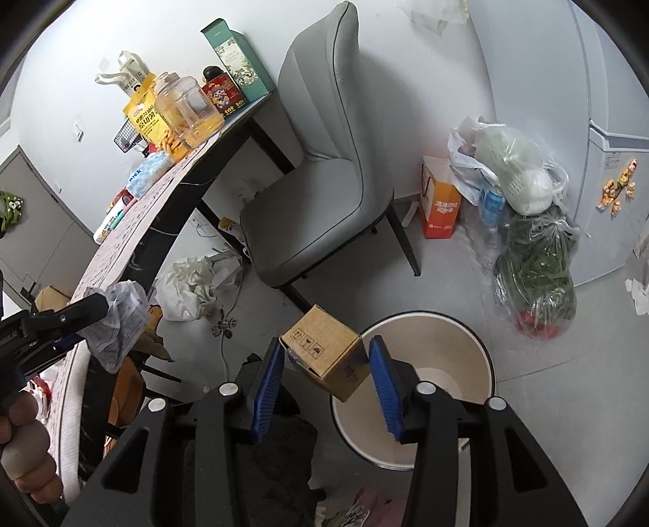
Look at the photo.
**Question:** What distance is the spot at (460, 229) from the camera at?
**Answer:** About 35.9 inches

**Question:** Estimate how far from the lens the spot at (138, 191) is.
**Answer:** About 18.2 inches

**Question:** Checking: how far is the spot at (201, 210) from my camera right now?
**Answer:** About 42.0 inches

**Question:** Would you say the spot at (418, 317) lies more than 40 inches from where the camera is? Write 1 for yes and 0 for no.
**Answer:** 0

